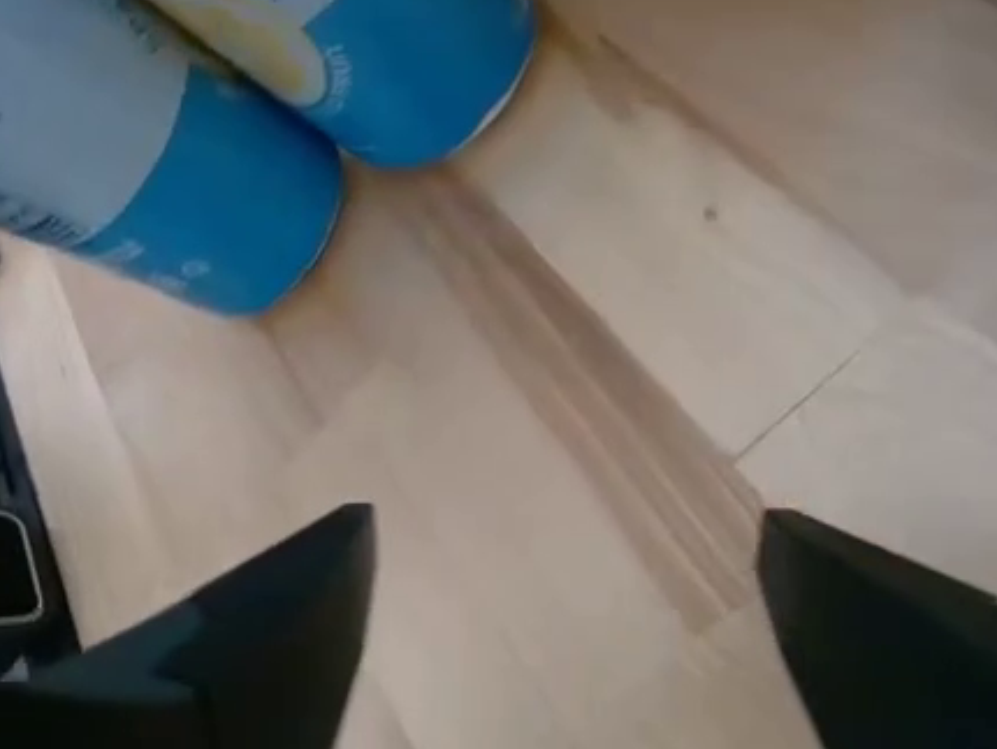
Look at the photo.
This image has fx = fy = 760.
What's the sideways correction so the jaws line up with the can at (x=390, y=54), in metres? 0.033 left
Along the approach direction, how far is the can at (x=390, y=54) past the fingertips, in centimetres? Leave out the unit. 8.2
